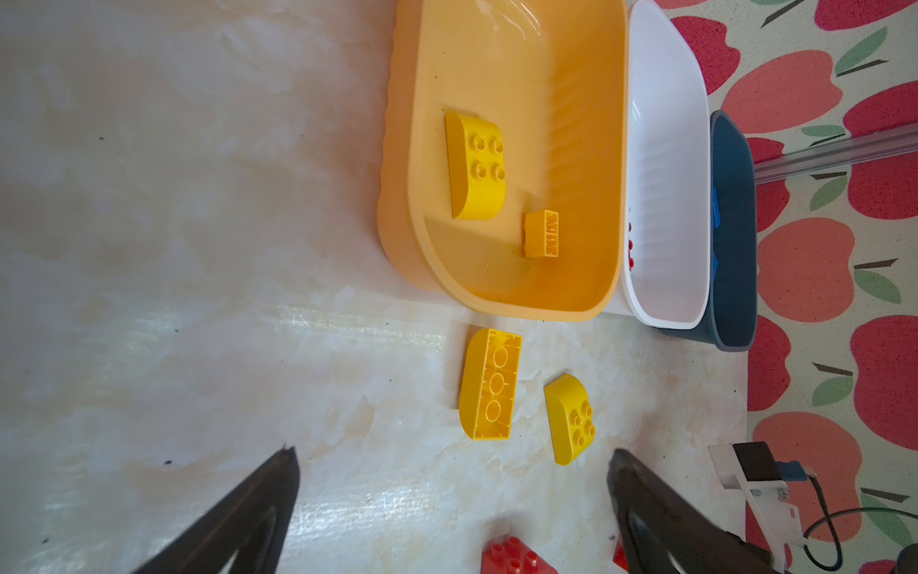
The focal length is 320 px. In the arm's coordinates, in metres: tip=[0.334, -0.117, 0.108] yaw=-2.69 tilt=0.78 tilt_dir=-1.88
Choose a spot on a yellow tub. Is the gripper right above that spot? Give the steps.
Yellow tub: pixel (524, 64)
Going straight down, the gripper lands at: (346, 393)
Error right in the picture: about 0.134 m
Error up in the picture: about 0.225 m
Picture right, in the arm's axes = (cos(yaw), sin(yaw)) = (cos(-2.69), sin(-2.69)) = (-0.900, -0.436)
Picture up, in the arm's axes = (-sin(yaw), cos(yaw)) = (0.436, -0.900)
Move = error right * picture right + error up * picture up = 0.134 * (-0.900, -0.436) + 0.225 * (0.436, -0.900) = (-0.023, -0.261) m
Target = tip + move = (0.334, -0.117) + (-0.023, -0.261) = (0.311, -0.378) m
Distance to move = sqrt((-0.023)^2 + (-0.261)^2) = 0.262 m
Lined up (within 0.02 m)? 0.262 >= 0.02, so no
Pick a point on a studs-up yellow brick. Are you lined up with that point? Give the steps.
Studs-up yellow brick: pixel (473, 136)
Going straight down, the gripper lands at: (346, 393)
Error right in the picture: about 0.065 m
Error up in the picture: about 0.142 m
Picture right, in the arm's axes = (cos(yaw), sin(yaw)) = (cos(-2.69), sin(-2.69)) = (-0.900, -0.436)
Picture up, in the arm's axes = (-sin(yaw), cos(yaw)) = (0.436, -0.900)
Move = error right * picture right + error up * picture up = 0.065 * (-0.900, -0.436) + 0.142 * (0.436, -0.900) = (0.003, -0.156) m
Target = tip + move = (0.334, -0.117) + (0.003, -0.156) = (0.337, -0.273) m
Distance to move = sqrt(0.003^2 + (-0.156)^2) = 0.156 m
Lined up (within 0.02 m)? 0.156 >= 0.02, so no
